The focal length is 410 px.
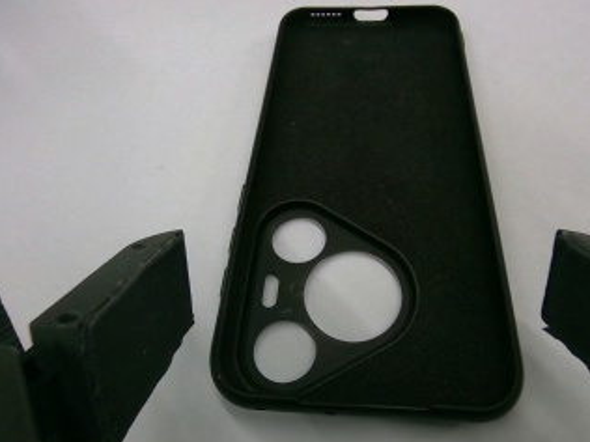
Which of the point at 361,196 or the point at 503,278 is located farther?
the point at 361,196

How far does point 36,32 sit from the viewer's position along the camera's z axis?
0.218 m

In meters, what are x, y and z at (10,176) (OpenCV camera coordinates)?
(-0.112, -0.018, 0.171)

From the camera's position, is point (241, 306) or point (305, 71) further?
point (305, 71)

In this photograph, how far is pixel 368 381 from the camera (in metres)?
0.108

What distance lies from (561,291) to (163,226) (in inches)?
4.83

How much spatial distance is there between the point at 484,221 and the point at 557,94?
0.229 ft

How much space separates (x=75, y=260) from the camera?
0.477ft

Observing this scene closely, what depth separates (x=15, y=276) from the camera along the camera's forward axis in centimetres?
14.5

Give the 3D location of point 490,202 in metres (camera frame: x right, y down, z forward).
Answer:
(0.064, -0.006, 0.127)

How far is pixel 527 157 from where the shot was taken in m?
0.138

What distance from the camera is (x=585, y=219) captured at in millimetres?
123

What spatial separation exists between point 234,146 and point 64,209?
67mm

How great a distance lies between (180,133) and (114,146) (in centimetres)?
2.7

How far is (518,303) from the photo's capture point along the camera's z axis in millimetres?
114

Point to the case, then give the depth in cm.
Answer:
[366,138], 15.3 cm

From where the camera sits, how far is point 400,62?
6.76 inches
